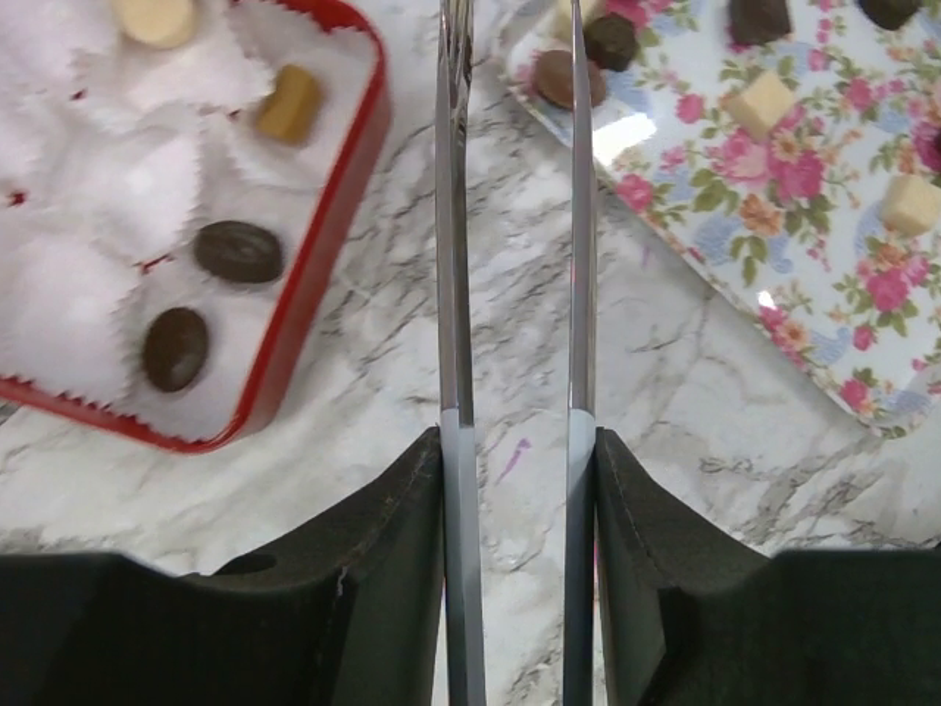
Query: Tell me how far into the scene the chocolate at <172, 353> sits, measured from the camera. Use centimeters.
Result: The camera is 26.4 cm from the chocolate at <172, 353>.
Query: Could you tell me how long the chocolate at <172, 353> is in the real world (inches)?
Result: Best guess, 1.4 in.
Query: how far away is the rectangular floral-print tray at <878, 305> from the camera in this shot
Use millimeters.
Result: It's roughly 347 mm from the lens.
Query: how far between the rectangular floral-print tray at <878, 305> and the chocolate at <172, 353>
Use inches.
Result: Looks like 13.7 in.
